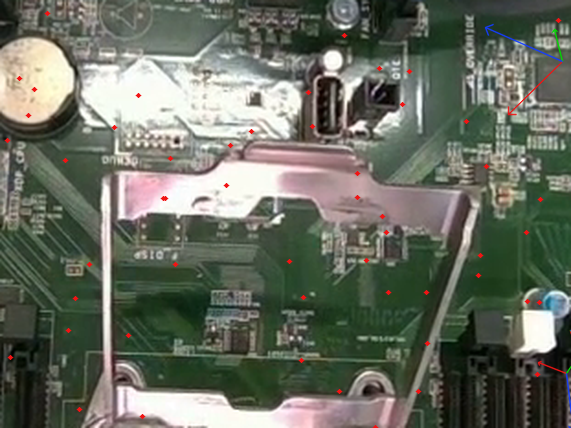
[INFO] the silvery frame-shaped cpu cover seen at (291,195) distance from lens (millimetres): 162
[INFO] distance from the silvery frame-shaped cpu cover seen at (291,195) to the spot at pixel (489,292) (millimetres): 51
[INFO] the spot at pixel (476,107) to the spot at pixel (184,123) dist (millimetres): 68
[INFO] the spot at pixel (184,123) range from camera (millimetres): 167
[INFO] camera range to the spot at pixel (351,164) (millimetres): 169
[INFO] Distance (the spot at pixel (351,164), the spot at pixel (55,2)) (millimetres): 78
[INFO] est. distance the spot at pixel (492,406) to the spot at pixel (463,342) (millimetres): 18
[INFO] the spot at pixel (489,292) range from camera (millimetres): 173
